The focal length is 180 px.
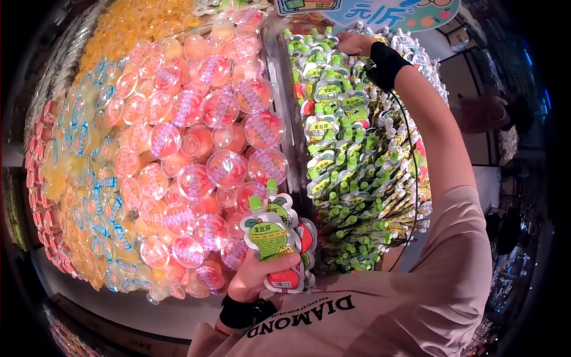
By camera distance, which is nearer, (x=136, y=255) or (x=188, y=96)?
(x=188, y=96)

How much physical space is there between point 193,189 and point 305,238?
230mm

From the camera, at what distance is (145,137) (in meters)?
0.29

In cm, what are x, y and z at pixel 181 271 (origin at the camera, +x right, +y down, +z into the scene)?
(-24.3, 23.0, 36.4)

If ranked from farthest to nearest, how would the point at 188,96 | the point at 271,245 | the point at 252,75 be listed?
1. the point at 252,75
2. the point at 188,96
3. the point at 271,245

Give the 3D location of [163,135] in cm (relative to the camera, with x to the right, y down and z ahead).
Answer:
(-22.8, -8.5, 29.7)

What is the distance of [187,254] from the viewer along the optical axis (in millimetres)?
325

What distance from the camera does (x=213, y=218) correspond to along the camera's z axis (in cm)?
34.3

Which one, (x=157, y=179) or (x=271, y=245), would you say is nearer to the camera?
(x=271, y=245)

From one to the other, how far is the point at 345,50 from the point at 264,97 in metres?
0.24

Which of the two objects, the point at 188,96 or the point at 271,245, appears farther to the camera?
the point at 188,96

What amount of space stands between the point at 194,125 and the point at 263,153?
7.26 inches

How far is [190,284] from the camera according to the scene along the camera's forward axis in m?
0.37

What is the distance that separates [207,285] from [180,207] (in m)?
0.20

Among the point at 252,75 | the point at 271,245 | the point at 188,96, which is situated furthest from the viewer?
the point at 252,75

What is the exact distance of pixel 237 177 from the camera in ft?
1.08

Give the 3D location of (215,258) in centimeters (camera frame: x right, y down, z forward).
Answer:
(-16.9, 20.9, 43.1)

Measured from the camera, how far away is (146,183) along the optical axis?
30.9cm

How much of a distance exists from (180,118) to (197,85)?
130mm

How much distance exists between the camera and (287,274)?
248mm

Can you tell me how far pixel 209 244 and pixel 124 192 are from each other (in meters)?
0.23

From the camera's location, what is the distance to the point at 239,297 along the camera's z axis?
274 mm

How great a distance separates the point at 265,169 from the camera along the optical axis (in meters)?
0.34
